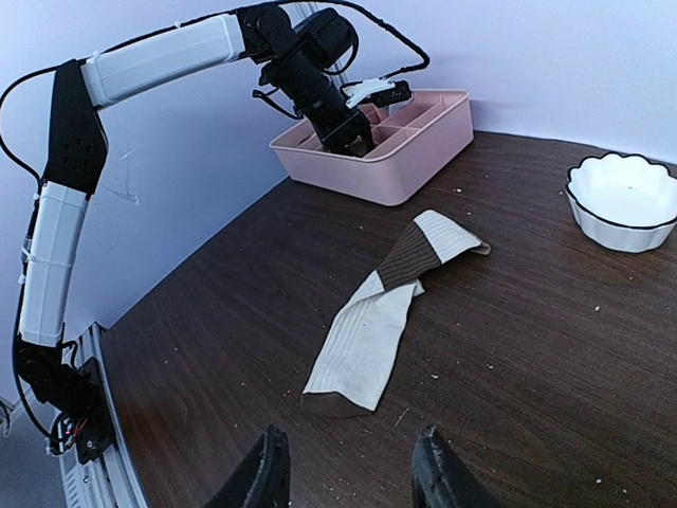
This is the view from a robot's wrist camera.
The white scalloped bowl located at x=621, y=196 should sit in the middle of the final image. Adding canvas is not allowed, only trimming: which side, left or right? left
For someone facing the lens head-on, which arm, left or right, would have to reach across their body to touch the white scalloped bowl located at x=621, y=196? right
